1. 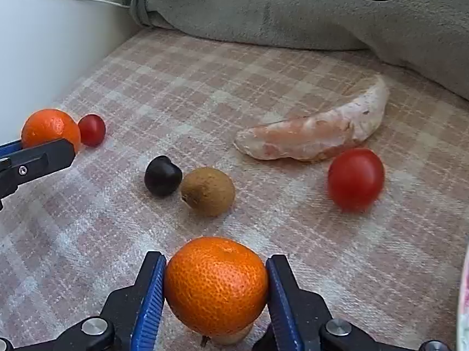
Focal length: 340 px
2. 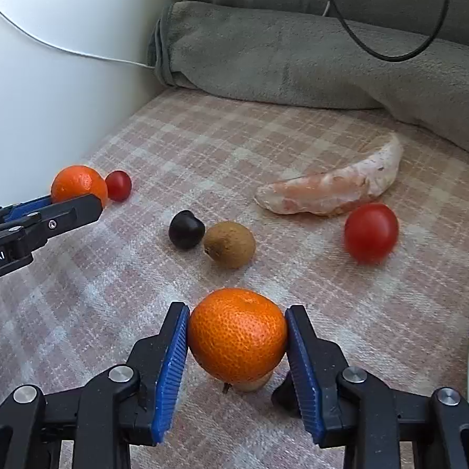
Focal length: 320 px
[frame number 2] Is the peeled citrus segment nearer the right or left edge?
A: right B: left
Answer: A
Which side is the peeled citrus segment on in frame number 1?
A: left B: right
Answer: B
